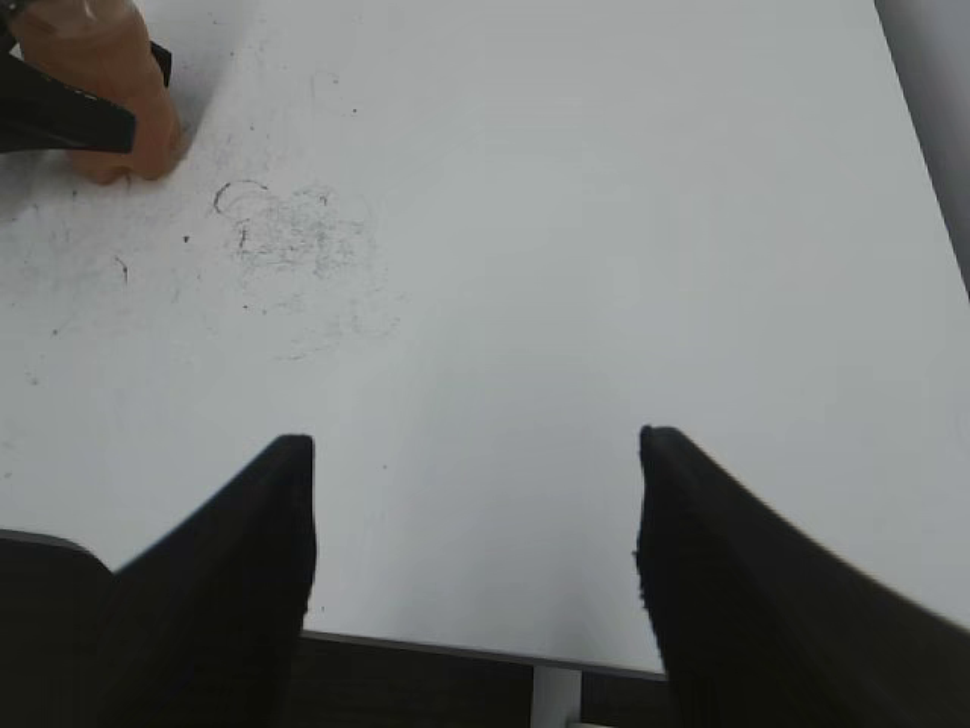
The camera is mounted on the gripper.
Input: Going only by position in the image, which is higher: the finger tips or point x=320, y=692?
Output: In the image, the finger tips appear higher than point x=320, y=692.
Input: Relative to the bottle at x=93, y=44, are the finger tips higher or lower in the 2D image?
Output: In the 2D image, the finger tips appear lower than the bottle at x=93, y=44.
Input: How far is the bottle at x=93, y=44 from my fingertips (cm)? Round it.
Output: 32cm in a straight line.
